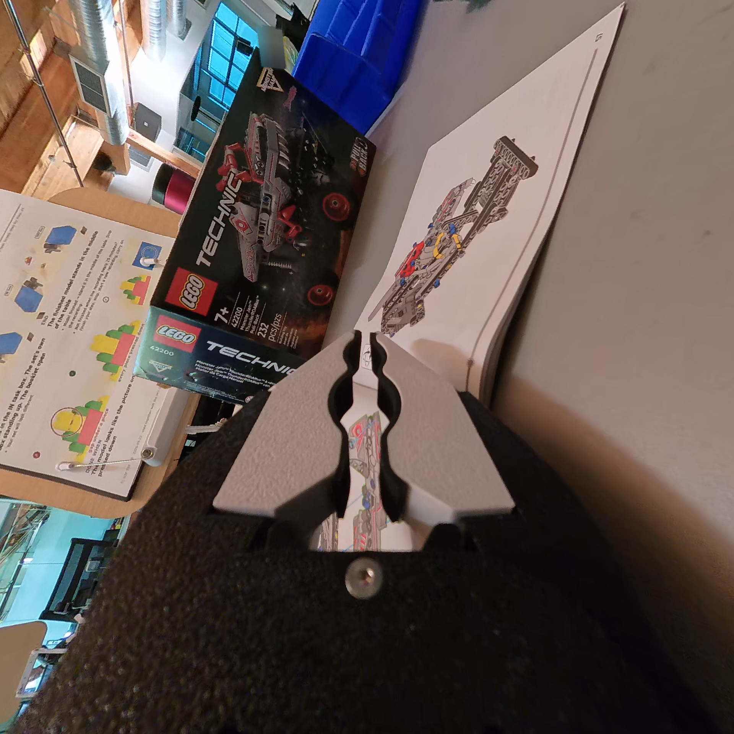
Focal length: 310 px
> Estimate how far the surface at 171,378 lies from the surface at 574,468 in the physical scene. Answer in a sentence.
The actual distance between the surface at 574,468 and the surface at 171,378 is close to 0.311 m.
> Compute the depth of the surface at 65,344 in camera coordinates. Answer in a sentence.
The camera sees the surface at 65,344 at a depth of 0.333 m.
> In terms of depth, which comes first from the camera: the surface at 574,468 or the surface at 175,549? Answer in a sentence.
In the depth comparison of the surface at 574,468 and the surface at 175,549, the closer one is the surface at 175,549.
> Tell me the distance between the camera and the surface at 171,378. Answer in a sentence.
The camera sees the surface at 171,378 at a depth of 0.285 m.
> What depth does the camera see the surface at 258,504 at? Answer in a sentence.
The distance between the lens and the surface at 258,504 is 0.065 m.
> What is the distance between the surface at 258,504 and the surface at 542,196, measured point to point? Answer in a sentence.
The 3D distance between the surface at 258,504 and the surface at 542,196 comes to 0.163 m.
> In terms of distance from the camera, does the surface at 542,196 exceed the surface at 200,570? (Y/N)
Y
> What is the direct line distance between the surface at 65,344 and the surface at 200,570? Answer in a sentence.
The Euclidean distance from the surface at 65,344 to the surface at 200,570 measures 0.412 m.
